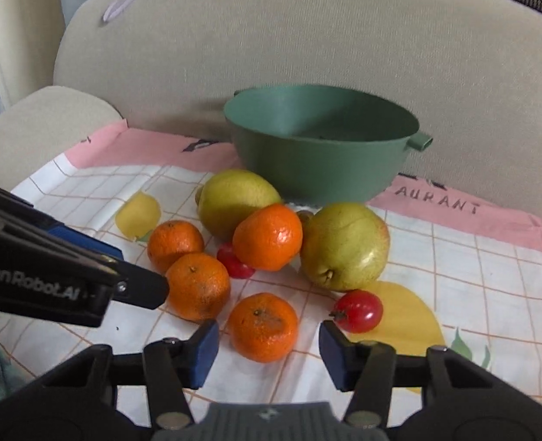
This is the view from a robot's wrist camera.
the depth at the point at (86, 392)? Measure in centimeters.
5.7 centimeters

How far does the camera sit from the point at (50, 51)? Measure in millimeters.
1302 millimeters

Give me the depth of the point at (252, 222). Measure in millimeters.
211 millimeters

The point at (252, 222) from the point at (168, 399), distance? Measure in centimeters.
15.5 centimeters

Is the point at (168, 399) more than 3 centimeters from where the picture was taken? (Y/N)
Y

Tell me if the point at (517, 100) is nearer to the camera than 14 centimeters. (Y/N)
N

